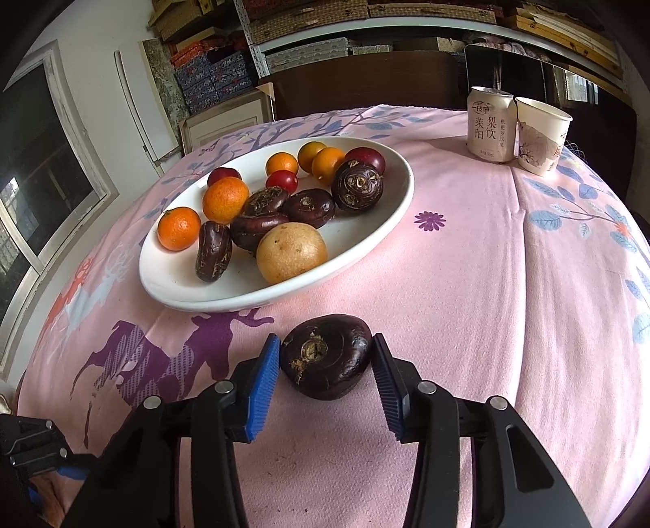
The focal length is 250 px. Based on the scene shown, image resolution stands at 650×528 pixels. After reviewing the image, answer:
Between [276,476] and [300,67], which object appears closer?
[276,476]

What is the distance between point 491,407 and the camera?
6.1 centimetres

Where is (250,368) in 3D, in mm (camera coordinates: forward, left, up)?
(92, 30, -36)

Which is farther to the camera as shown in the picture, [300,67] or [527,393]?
[300,67]

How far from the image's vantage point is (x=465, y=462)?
7.6 centimetres

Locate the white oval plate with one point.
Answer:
(390, 207)

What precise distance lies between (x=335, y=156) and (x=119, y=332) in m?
0.273

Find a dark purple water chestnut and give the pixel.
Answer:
(327, 355)

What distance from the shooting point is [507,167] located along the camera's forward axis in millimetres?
216

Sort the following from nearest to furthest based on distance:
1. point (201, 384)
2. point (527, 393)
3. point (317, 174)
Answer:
point (527, 393), point (201, 384), point (317, 174)

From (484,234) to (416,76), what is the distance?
3.195 feet

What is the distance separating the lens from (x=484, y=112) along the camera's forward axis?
0.192 metres

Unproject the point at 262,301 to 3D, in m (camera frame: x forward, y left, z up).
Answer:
(0.121, 0.032, -0.012)

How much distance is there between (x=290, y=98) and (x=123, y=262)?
105.3cm

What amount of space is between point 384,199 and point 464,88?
0.954m

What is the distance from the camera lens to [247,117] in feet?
3.277

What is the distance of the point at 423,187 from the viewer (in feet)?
0.706

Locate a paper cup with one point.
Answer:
(542,136)

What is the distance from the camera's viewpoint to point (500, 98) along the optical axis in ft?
0.559

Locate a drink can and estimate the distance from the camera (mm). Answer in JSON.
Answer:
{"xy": [490, 124], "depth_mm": 198}

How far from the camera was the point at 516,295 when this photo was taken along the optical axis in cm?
12.3
